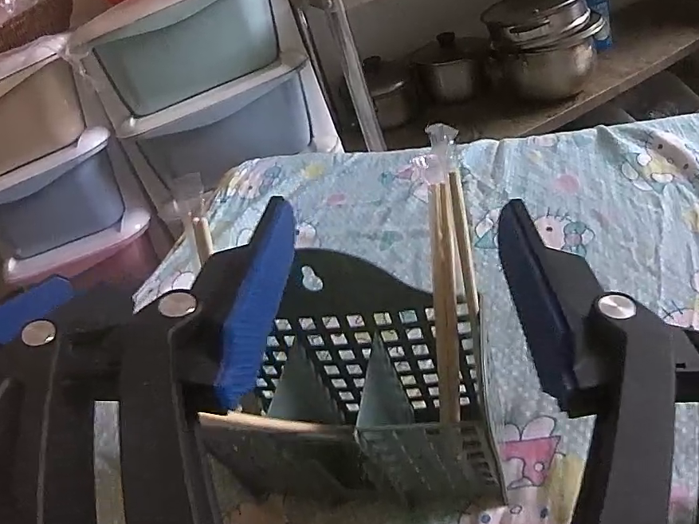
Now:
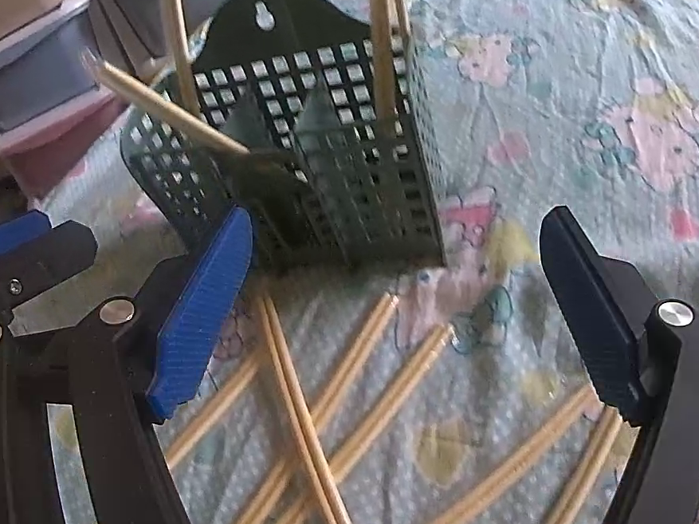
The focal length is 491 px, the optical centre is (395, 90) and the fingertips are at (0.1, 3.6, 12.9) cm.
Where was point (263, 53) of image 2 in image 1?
[312, 311]
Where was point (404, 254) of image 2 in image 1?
[463, 494]
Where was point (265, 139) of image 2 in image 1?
[322, 395]
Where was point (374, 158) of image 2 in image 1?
[434, 416]
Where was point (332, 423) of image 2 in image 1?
out of view
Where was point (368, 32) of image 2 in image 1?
[430, 300]
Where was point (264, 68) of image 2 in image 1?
[312, 324]
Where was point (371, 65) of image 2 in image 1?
[432, 329]
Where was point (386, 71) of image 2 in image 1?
[451, 338]
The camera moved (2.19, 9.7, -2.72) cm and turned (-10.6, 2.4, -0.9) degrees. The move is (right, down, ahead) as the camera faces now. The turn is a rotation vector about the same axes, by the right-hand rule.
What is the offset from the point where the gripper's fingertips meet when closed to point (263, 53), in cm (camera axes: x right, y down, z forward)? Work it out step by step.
Same point in image 1: (312, 311)
Lens distortion: too large to triangulate
Depth by eye ≈ 29.5 cm
Right of the camera ≈ -8.2 cm
Down from the camera ≈ -2.3 cm
From the fingertips = (right, down, depth) - fingertips = (-8.2, -2.3, 29.5) - (0.1, 3.6, 12.9) = (-8.3, -5.9, 16.6) cm
If I closed now, would that point be between the fingertips? no
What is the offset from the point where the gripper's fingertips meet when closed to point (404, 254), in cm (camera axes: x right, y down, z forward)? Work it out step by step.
Same point in image 1: (463, 494)
Lens distortion: too large to triangulate
Depth by eye ≈ 27.9 cm
Right of the camera ≈ 0.5 cm
Down from the camera ≈ 9.7 cm
From the fingertips = (right, down, depth) - fingertips = (0.5, 9.7, 27.9) - (0.1, 3.6, 12.9) = (0.4, 6.1, 15.0) cm
If I closed now, would that point be between the fingertips? no
